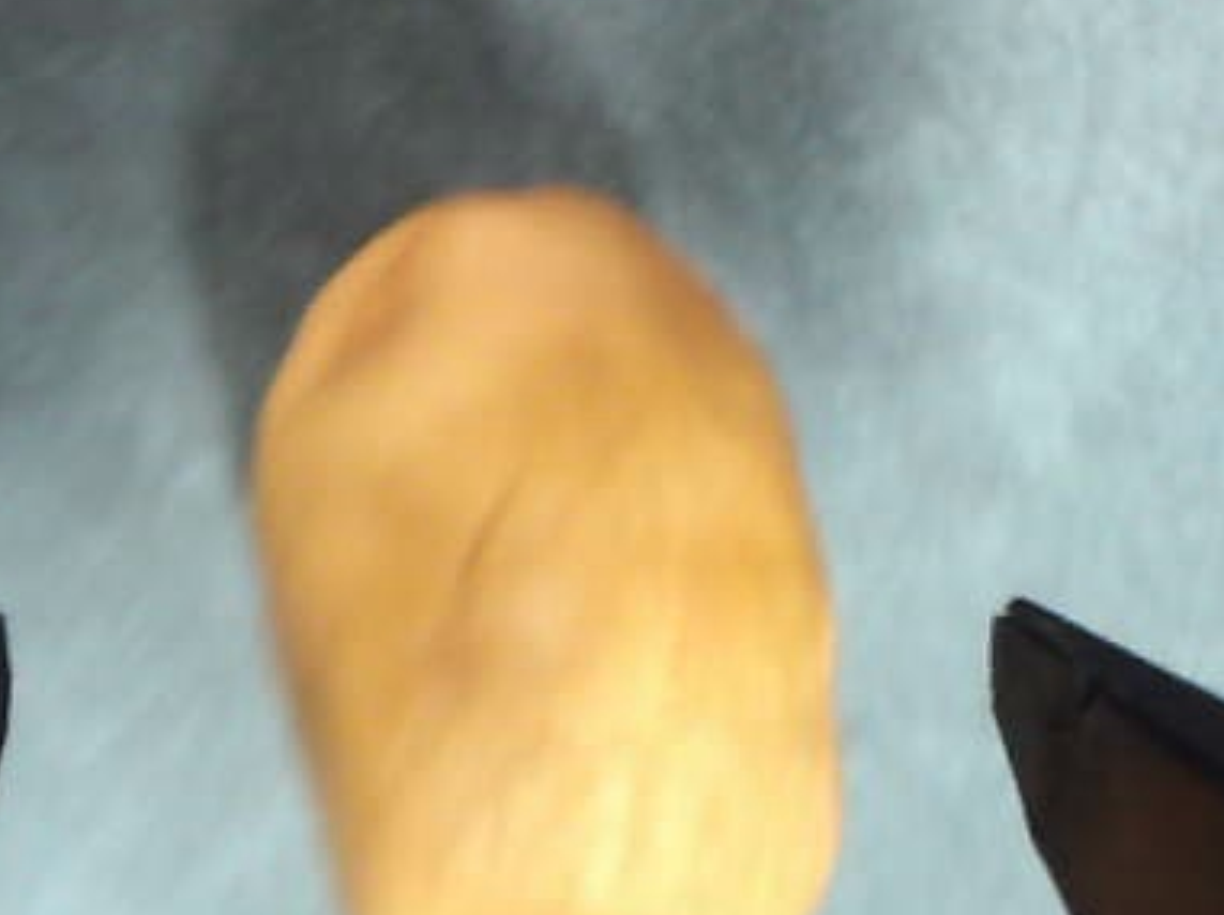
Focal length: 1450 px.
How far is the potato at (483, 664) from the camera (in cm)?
13.8
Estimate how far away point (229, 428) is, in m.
0.18
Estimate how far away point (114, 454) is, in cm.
17.5
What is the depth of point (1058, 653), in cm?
12.0
